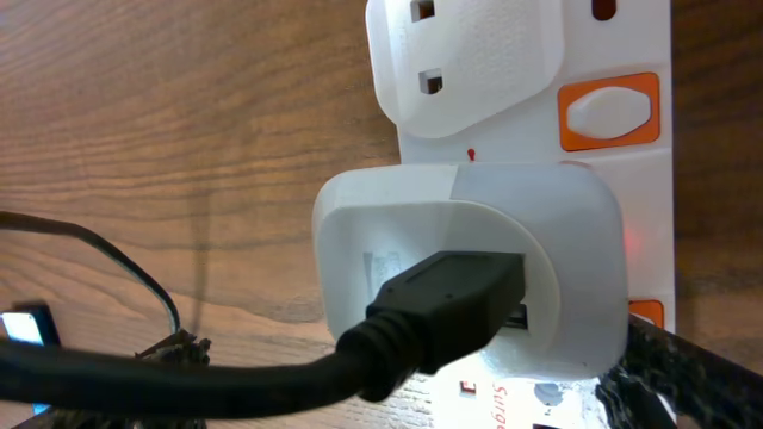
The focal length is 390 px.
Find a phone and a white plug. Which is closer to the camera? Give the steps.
Phone: pixel (28, 321), depth: about 30.7 cm
White plug: pixel (467, 54), depth: about 9.3 cm
Depths: 9.3 < 30.7
Closer: white plug
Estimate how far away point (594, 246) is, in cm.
6.7
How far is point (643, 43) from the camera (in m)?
0.083
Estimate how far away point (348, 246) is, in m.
0.085
